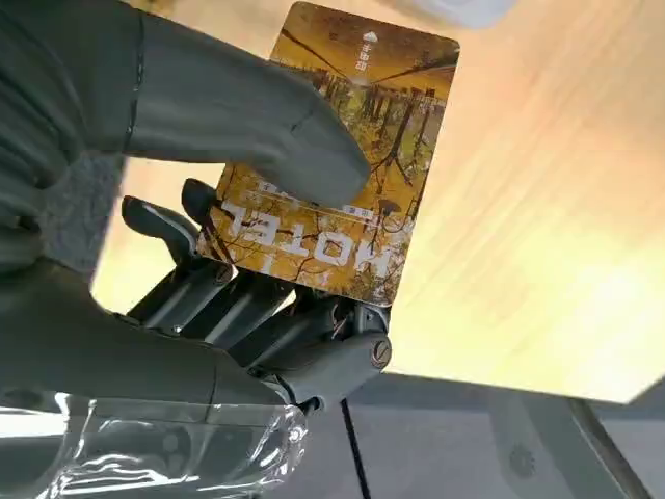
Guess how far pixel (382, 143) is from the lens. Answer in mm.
123
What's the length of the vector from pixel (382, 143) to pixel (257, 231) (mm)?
42
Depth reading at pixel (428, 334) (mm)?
355
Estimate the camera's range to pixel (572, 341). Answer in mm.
429
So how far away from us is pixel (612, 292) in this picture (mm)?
389
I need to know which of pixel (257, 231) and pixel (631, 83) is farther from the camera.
pixel (631, 83)
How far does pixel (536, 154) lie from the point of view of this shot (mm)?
258
